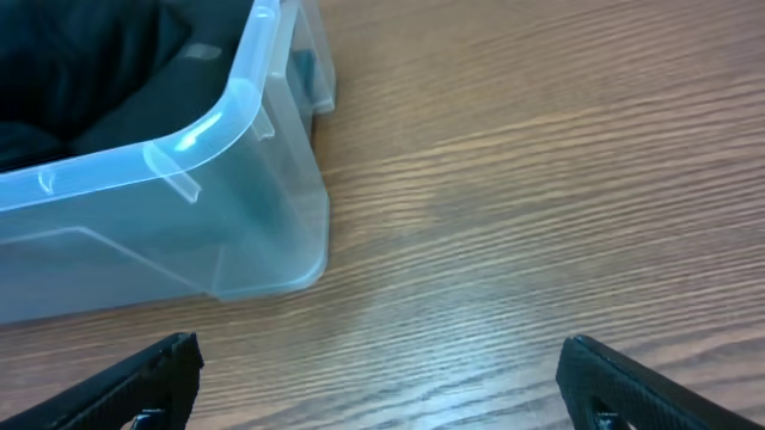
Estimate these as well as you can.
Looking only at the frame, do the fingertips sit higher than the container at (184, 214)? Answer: No.
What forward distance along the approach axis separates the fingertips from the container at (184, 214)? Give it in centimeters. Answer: The container at (184, 214): 7.3cm.
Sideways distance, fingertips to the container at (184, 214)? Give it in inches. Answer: Roughly 3.2in to the left.
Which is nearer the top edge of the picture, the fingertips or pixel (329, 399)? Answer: The fingertips are nearer the top of the picture than pixel (329, 399).
